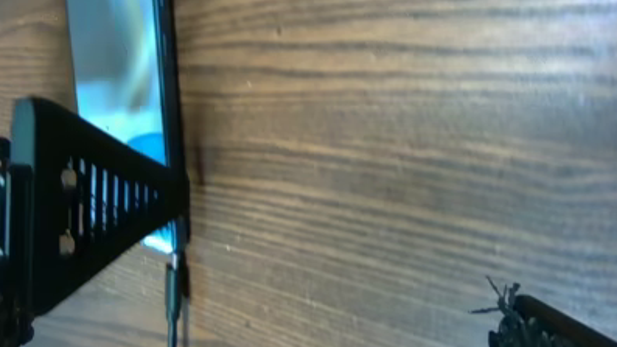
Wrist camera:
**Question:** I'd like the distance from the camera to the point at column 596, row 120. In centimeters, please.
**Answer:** Around 13.0 centimeters.

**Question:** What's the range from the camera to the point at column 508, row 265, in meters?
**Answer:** Around 0.151 meters.

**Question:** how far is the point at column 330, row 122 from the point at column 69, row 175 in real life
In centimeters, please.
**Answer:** Around 9.0 centimeters.

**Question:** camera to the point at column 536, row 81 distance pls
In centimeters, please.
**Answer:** Around 13.5 centimeters.

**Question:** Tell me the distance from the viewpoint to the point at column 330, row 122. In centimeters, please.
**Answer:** Around 17.3 centimeters.

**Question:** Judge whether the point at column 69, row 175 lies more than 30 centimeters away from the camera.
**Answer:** No.

